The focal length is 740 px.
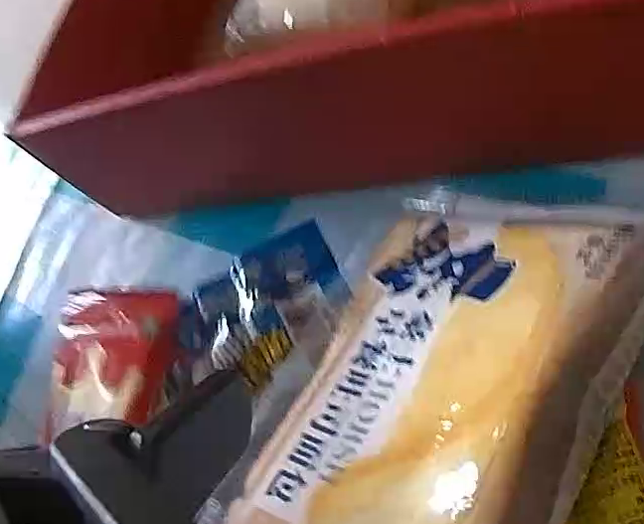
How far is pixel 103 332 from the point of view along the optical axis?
25.2cm

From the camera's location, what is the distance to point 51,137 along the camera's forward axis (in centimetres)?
26.0

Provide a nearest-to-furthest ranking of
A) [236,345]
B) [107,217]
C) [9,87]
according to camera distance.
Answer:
1. [236,345]
2. [107,217]
3. [9,87]

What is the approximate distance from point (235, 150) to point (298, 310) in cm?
5.8

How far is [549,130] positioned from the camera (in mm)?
199

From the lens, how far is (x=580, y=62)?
0.171 m

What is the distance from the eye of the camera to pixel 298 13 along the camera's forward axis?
0.247m

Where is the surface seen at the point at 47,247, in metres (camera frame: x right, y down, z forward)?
(-0.135, -0.006, 0.344)

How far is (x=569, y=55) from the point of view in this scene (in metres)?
0.169

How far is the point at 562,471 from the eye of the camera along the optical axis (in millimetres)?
148

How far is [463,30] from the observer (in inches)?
6.69

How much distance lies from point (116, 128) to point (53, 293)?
0.376 feet

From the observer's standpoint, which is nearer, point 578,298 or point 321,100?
point 578,298

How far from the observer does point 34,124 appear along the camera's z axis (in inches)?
10.14

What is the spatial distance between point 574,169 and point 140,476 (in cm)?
17.0

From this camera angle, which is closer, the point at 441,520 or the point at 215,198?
the point at 441,520

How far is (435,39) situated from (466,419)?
0.298 ft

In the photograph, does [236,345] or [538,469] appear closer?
[538,469]

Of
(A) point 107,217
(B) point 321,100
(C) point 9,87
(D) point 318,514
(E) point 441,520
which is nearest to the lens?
(E) point 441,520

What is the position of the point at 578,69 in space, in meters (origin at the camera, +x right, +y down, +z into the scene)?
(0.063, -0.048, 0.173)

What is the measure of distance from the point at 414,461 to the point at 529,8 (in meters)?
0.106

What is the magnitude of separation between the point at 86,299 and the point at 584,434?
0.186 metres

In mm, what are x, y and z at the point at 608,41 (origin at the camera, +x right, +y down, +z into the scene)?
(67, -53, 162)
